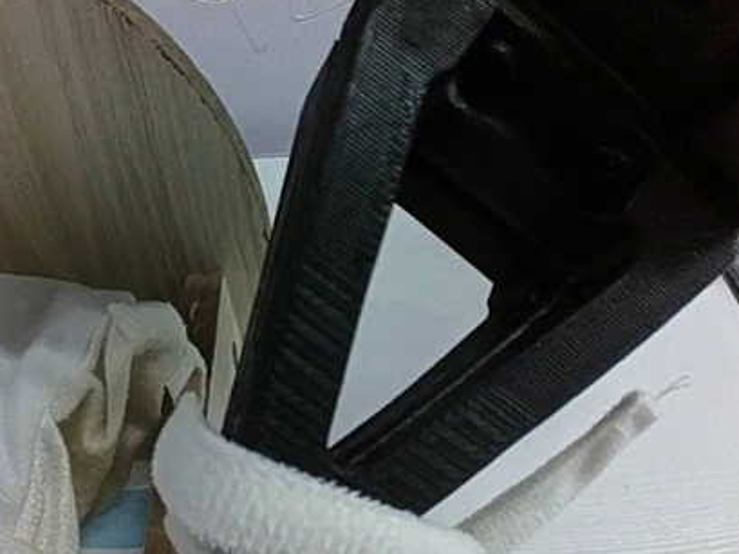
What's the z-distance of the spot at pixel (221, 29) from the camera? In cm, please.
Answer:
I'd say 47.9 centimeters.
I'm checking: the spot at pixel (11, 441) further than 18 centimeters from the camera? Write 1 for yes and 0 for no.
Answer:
0
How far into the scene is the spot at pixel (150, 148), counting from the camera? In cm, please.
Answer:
The depth is 16.7 centimeters.
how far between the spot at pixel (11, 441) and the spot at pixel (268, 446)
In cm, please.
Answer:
It's about 8.6 centimeters.
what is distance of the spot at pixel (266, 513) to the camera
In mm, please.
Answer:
Somewhere near 63 millimeters.
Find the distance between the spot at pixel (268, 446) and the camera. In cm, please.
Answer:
6.7 centimeters or so.
